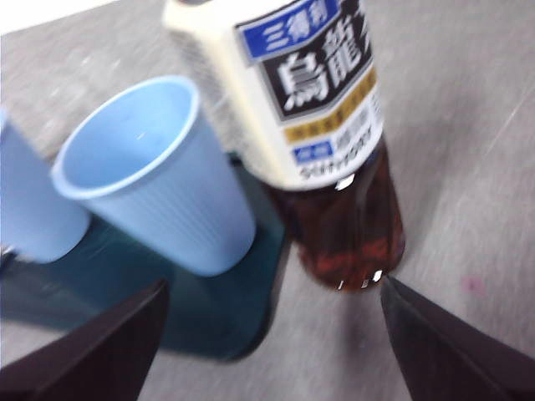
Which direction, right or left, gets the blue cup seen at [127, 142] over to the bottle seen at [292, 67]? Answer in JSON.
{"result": "right"}
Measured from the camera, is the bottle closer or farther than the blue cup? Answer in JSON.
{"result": "closer"}
